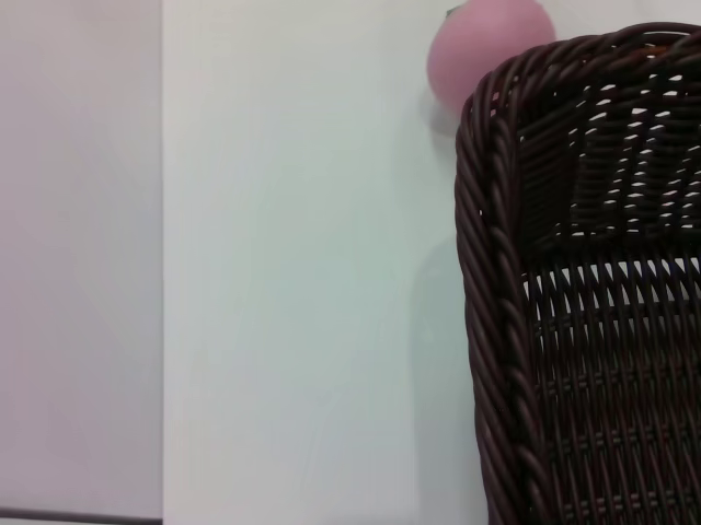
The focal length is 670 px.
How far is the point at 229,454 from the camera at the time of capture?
14.73 inches

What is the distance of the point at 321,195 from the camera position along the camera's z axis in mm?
430

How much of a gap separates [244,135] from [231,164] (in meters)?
0.024

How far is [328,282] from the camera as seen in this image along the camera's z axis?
0.405 m

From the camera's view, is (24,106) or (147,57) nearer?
(24,106)

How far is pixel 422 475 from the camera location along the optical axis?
0.353m

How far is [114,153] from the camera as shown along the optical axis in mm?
416

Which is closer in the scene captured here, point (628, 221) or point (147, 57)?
point (628, 221)

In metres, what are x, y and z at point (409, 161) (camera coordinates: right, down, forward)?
(0.042, -0.067, 0.428)

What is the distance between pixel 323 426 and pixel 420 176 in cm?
16.6

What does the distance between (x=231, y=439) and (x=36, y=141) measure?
0.192 metres

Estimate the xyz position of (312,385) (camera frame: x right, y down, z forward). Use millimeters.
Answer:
(-17, 69, 381)

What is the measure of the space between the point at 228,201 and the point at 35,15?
0.152 metres

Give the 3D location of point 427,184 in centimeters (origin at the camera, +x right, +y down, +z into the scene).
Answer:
(5.3, -5.1, 42.0)

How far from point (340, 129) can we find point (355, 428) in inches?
7.79

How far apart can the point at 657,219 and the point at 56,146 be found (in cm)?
31.8

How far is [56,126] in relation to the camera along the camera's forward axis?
371mm

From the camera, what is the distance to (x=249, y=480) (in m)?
0.366

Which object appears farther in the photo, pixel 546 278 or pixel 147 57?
pixel 147 57

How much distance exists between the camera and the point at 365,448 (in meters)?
0.362

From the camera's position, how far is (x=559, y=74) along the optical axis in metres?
0.255
